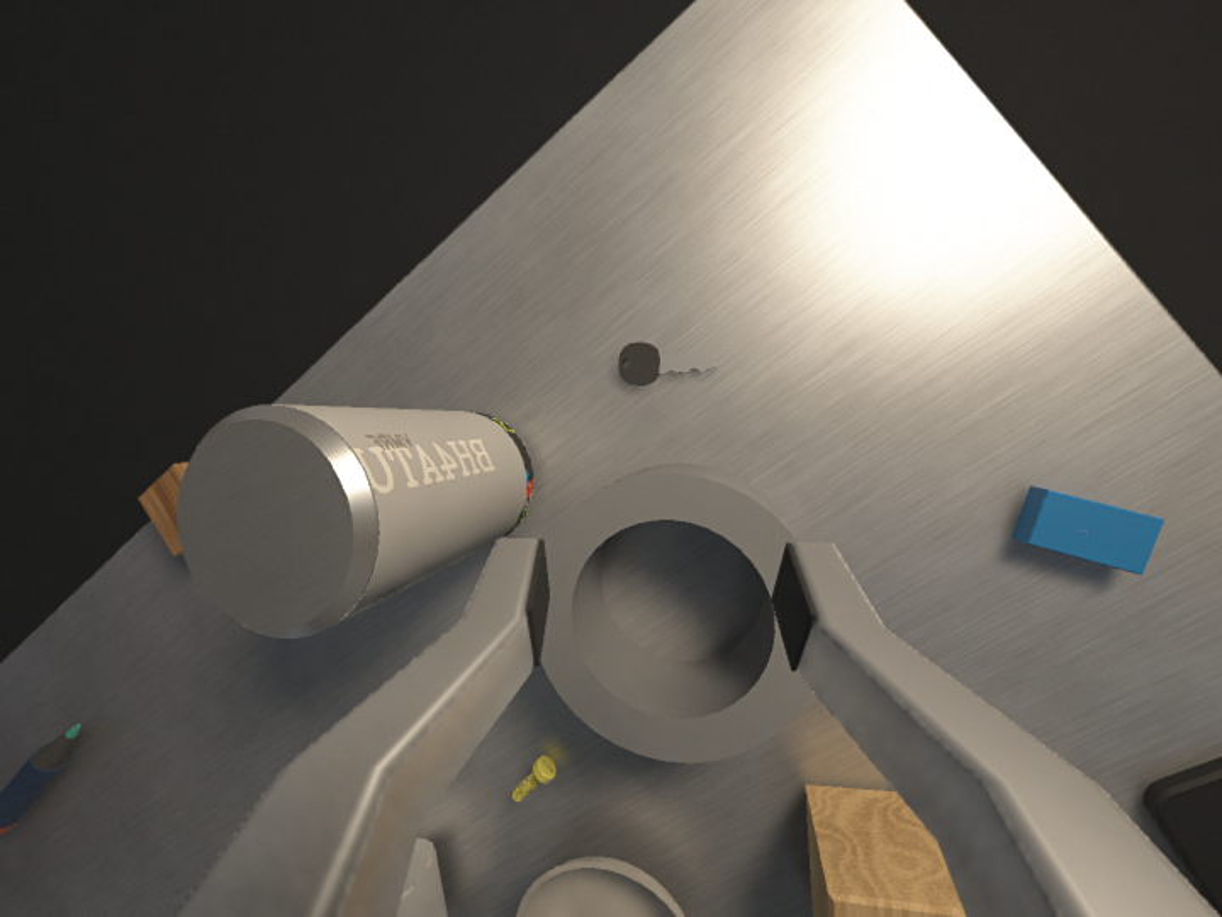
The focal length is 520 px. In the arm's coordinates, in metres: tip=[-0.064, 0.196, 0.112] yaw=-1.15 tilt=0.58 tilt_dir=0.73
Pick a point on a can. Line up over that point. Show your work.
Can: at (341, 506)
Going straight down, the gripper lands at: (696, 492)
Gap right in the picture ≈ -0.087 m
Gap up in the picture ≈ 0.003 m
Picture right, in the arm's axes = (cos(yaw), sin(yaw)) = (cos(-1.15), sin(-1.15)) = (0.408, -0.913)
Picture up, in the arm's axes = (-sin(yaw), cos(yaw)) = (0.913, 0.408)
Move = gap right × picture right + gap up × picture up = -0.087 × (0.408, -0.913) + 0.003 × (0.913, 0.408) = (-0.033, 0.081) m
New position = tip + move = (-0.064, 0.196) + (-0.033, 0.081) = (-0.097, 0.277) m
Length of the move = √((-0.033)² + 0.081²) = 0.087 m
Lined up before moving (within 0.02 m)? 0.087 ≥ 0.02, so no
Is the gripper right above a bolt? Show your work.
Bolt: at (540, 771)
Going straight down, the gripper lands at: (696, 492)
Gap right in the picture ≈ -0.073 m
Gap up in the picture ≈ -0.144 m
Picture right, in the arm's axes = (cos(yaw), sin(yaw)) = (cos(-1.15), sin(-1.15)) = (0.408, -0.913)
Picture up, in the arm's axes = (-sin(yaw), cos(yaw)) = (0.913, 0.408)
Move = gap right × picture right + gap up × picture up = -0.073 × (0.408, -0.913) + (-0.144) × (0.913, 0.408) = (-0.161, 0.008) m
New position = tip + move = (-0.064, 0.196) + (-0.161, 0.008) = (-0.225, 0.204) m
Length of the move = √((-0.161)² + 0.008²) = 0.161 m
Lined up (within 0.02 m)? 0.161 ≥ 0.02, so no
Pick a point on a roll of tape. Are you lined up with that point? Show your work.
Roll of tape: at (642, 680)
Going straight down, the gripper lands at: (696, 492)
Gap right in the picture ≈ -0.022 m
Gap up in the picture ≈ -0.084 m
Picture right, in the arm's axes = (cos(yaw), sin(yaw)) = (cos(-1.15), sin(-1.15)) = (0.408, -0.913)
Picture up, in the arm's axes = (-sin(yaw), cos(yaw)) = (0.913, 0.408)
Move = gap right × picture right + gap up × picture up = -0.022 × (0.408, -0.913) + (-0.084) × (0.913, 0.408) = (-0.086, -0.014) m
New position = tip + move = (-0.064, 0.196) + (-0.086, -0.014) = (-0.150, 0.182) m
Length of the move = √((-0.086)² + (-0.014)²) = 0.087 m
Lined up (within 0.02 m)? 0.087 ≥ 0.02, so no
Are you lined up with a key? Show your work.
Key: at (657, 364)
Going straight down, the gripper lands at: (696, 492)
Gap right in the picture ≈ -0.021 m
Gap up in the picture ≈ 0.051 m
Picture right, in the arm's axes = (cos(yaw), sin(yaw)) = (cos(-1.15), sin(-1.15)) = (0.408, -0.913)
Picture up, in the arm's axes = (-sin(yaw), cos(yaw)) = (0.913, 0.408)
Move = gap right × picture right + gap up × picture up = -0.021 × (0.408, -0.913) + 0.051 × (0.913, 0.408) = (0.038, 0.040) m
New position = tip + move = (-0.064, 0.196) + (0.038, 0.040) = (-0.026, 0.236) m
Length of the move = √(0.038² + 0.040²) = 0.055 m
Lined up (within 0.02 m)? 0.055 ≥ 0.02, so no
